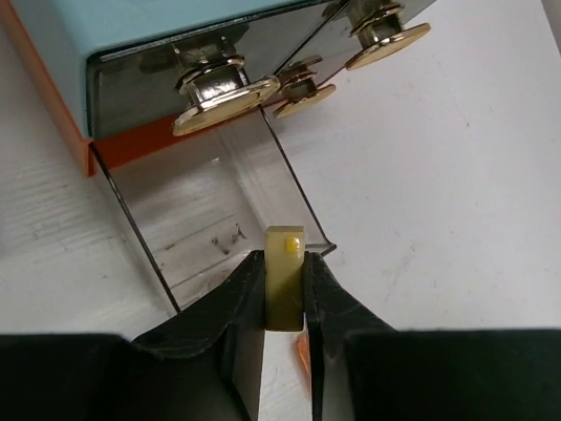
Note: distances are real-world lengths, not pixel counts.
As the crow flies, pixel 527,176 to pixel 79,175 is 376 mm.
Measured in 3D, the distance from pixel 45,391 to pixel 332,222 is 258 mm.
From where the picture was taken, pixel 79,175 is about 224 mm away.
